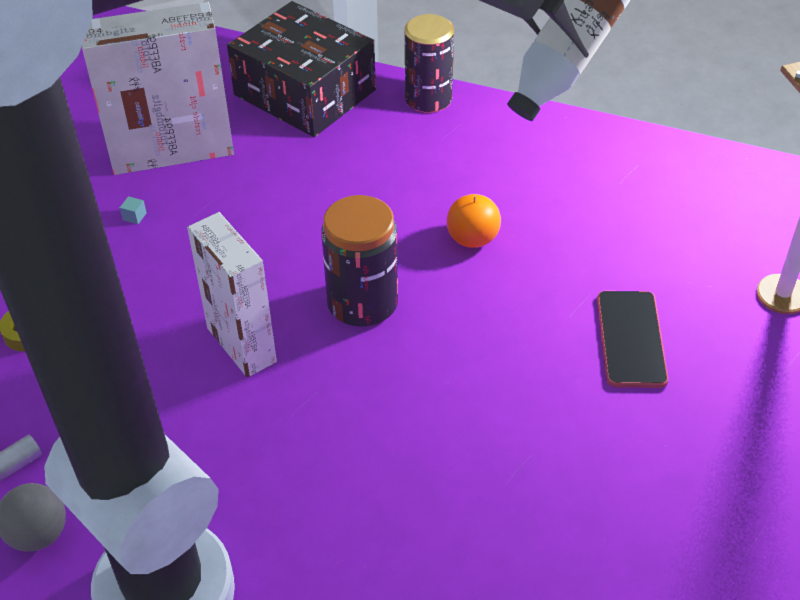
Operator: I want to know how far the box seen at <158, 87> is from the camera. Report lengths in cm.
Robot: About 149 centimeters
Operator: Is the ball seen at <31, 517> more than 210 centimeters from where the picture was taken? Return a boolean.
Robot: False
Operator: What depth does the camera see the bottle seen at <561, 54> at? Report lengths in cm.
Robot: About 112 centimeters
